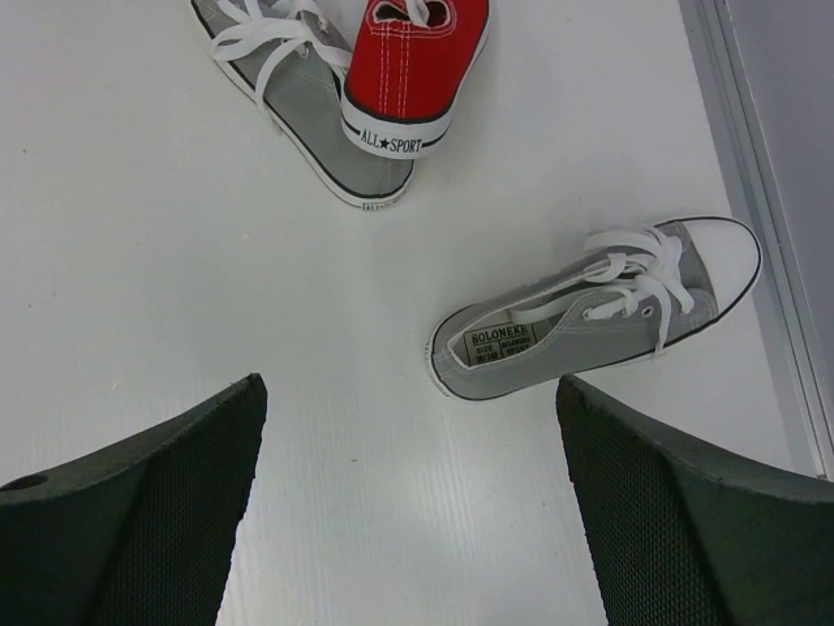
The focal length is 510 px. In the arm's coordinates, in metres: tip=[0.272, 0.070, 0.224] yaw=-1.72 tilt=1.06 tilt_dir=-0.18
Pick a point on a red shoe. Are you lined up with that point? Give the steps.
Red shoe: at (418, 46)
Going straight down, the gripper lands at: (393, 403)
Offset right in the picture ≈ 0.010 m
Offset up in the picture ≈ 0.170 m
Picture right, in the arm's axes = (cos(yaw), sin(yaw)) = (cos(-1.72), sin(-1.72)) = (-0.149, -0.989)
Picture up, in the arm's axes = (-sin(yaw), cos(yaw)) = (0.989, -0.149)
Move = offset right * picture right + offset up * picture up = 0.010 * (-0.149, -0.989) + 0.170 * (0.989, -0.149) = (0.167, -0.035) m
New position = tip + move = (0.272, 0.070) + (0.167, -0.035) = (0.439, 0.035) m
Length of the move = sqrt(0.167^2 + (-0.035)^2) = 0.171 m
Lined up (within 0.02 m)? 0.171 >= 0.02, so no
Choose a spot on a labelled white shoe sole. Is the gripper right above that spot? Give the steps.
Labelled white shoe sole: at (383, 137)
Going straight down, the gripper lands at: (393, 403)
Offset right in the picture ≈ -0.008 m
Offset up in the picture ≈ 0.141 m
Picture right, in the arm's axes = (cos(yaw), sin(yaw)) = (cos(-1.72), sin(-1.72)) = (-0.149, -0.989)
Picture up, in the arm's axes = (-sin(yaw), cos(yaw)) = (0.989, -0.149)
Move = offset right * picture right + offset up * picture up = -0.008 * (-0.149, -0.989) + 0.141 * (0.989, -0.149) = (0.141, -0.013) m
New position = tip + move = (0.272, 0.070) + (0.141, -0.013) = (0.413, 0.057) m
Length of the move = sqrt(0.141^2 + (-0.013)^2) = 0.142 m
Lined up (within 0.02 m)? 0.142 >= 0.02, so no
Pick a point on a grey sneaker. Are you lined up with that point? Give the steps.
Grey sneaker: at (649, 287)
Going straight down, the gripper lands at: (393, 403)
Offset right in the picture ≈ 0.153 m
Offset up in the picture ≈ 0.066 m
Picture right, in the arm's axes = (cos(yaw), sin(yaw)) = (cos(-1.72), sin(-1.72)) = (-0.149, -0.989)
Picture up, in the arm's axes = (-sin(yaw), cos(yaw)) = (0.989, -0.149)
Move = offset right * picture right + offset up * picture up = 0.153 * (-0.149, -0.989) + 0.066 * (0.989, -0.149) = (0.042, -0.161) m
New position = tip + move = (0.272, 0.070) + (0.042, -0.161) = (0.314, -0.091) m
Length of the move = sqrt(0.042^2 + (-0.161)^2) = 0.166 m
Lined up (within 0.02 m)? 0.166 >= 0.02, so no
